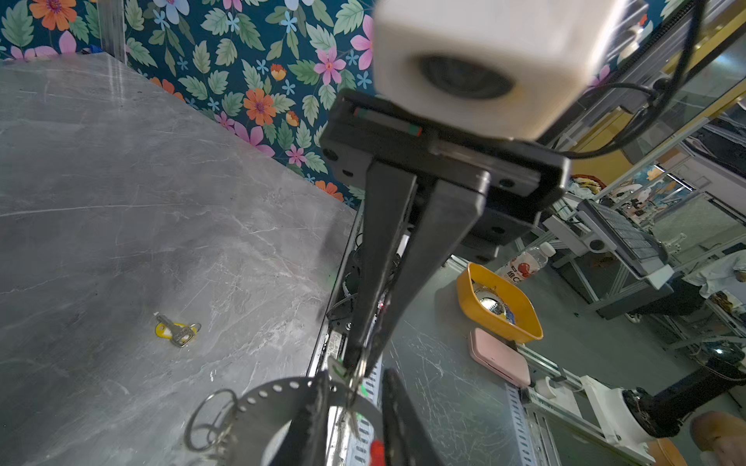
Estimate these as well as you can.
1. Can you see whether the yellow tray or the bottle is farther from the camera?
bottle
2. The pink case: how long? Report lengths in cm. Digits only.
17.4
